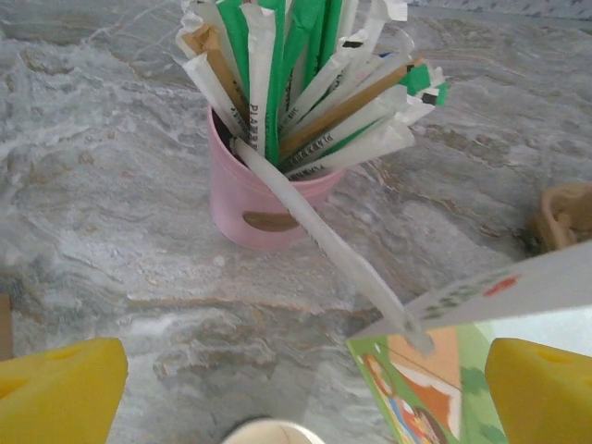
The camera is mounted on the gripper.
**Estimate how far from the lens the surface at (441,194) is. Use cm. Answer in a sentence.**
The surface at (441,194) has a depth from the camera of 42.7 cm.

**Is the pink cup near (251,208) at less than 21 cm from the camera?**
nope

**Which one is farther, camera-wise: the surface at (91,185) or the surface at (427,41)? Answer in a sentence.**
Of the surface at (91,185) and the surface at (427,41), the one farther from the camera is the surface at (427,41).

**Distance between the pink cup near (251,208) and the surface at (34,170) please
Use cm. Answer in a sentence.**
In the real scene, the pink cup near (251,208) and the surface at (34,170) are separated by 23.3 cm, point to point.

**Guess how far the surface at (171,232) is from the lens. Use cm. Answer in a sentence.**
The photo places the surface at (171,232) at a depth of 34.8 cm.

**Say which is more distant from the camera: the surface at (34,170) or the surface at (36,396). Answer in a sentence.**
Given the surface at (34,170) and the surface at (36,396), the farther one from the lens is the surface at (34,170).

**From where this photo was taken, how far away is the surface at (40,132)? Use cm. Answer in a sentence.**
The camera sees the surface at (40,132) at a depth of 35.4 cm.

